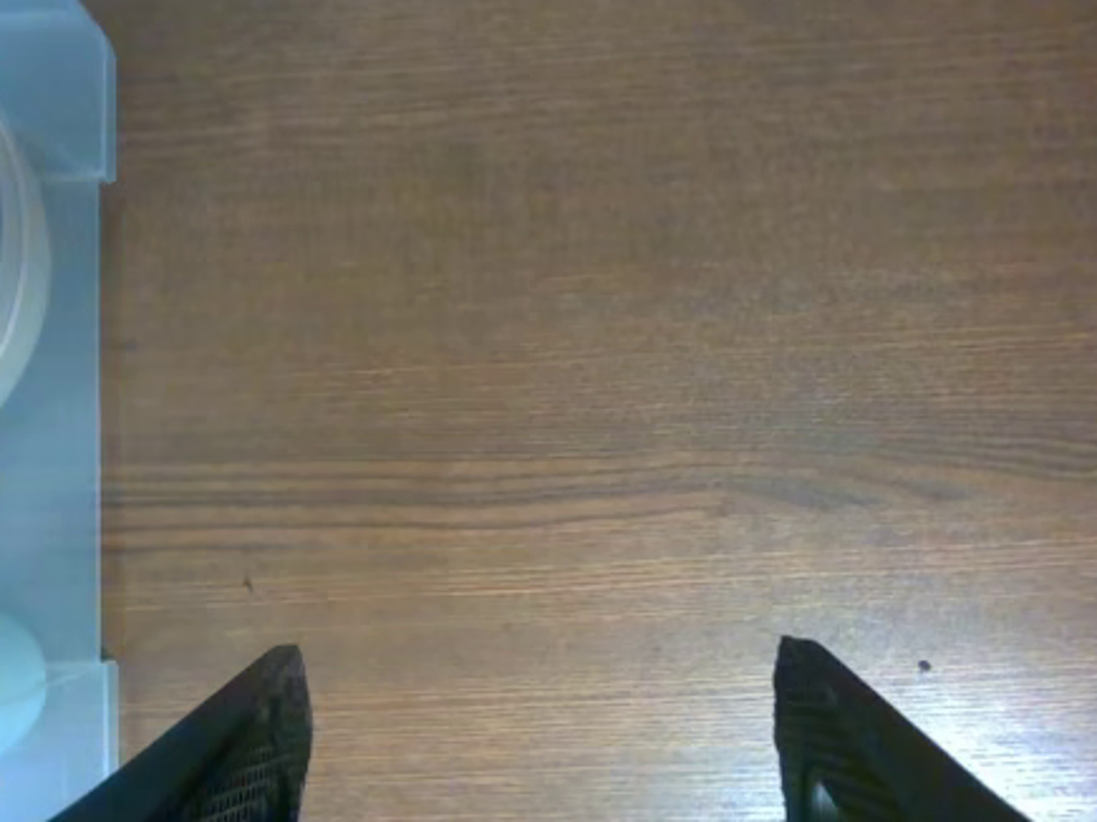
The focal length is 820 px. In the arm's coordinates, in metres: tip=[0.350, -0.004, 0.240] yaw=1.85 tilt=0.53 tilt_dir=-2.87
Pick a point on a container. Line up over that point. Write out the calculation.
Container: at (1, 49)
Spot straight below the gripper: (523, 537)
Error right in the picture ≈ -0.173 m
Error up in the picture ≈ 0.164 m
Picture right, in the arm's axes = (cos(yaw), sin(yaw)) = (cos(1.85), sin(1.85)) = (-0.276, 0.961)
Picture up, in the arm's axes = (-sin(yaw), cos(yaw)) = (-0.961, -0.276)
Move = error right · picture right + error up · picture up = -0.173 · (-0.276, 0.961) + 0.164 · (-0.961, -0.276) = (-0.110, -0.212) m
Goal = tip + move = (0.350, -0.004) + (-0.110, -0.212) = (0.240, -0.216) m
Distance to move = √((-0.110)² + (-0.212)²) = 0.239 m
Lined up already (within 0.02 m)? 0.239 ≥ 0.02, so no
